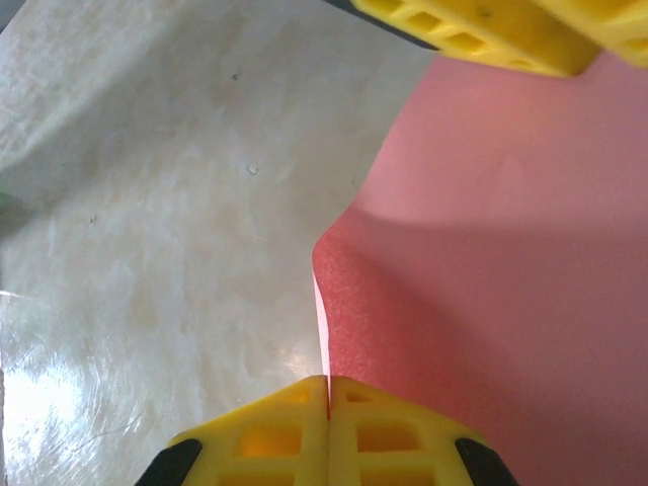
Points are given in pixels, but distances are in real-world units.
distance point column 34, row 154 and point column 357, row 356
11.5 inches
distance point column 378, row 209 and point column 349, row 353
1.9 inches
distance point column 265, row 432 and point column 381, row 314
1.7 inches
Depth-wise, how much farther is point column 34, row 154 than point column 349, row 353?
6.9 inches
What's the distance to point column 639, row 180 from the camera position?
3.7 inches
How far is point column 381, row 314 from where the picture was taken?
4.0 inches
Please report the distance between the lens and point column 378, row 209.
5.0 inches
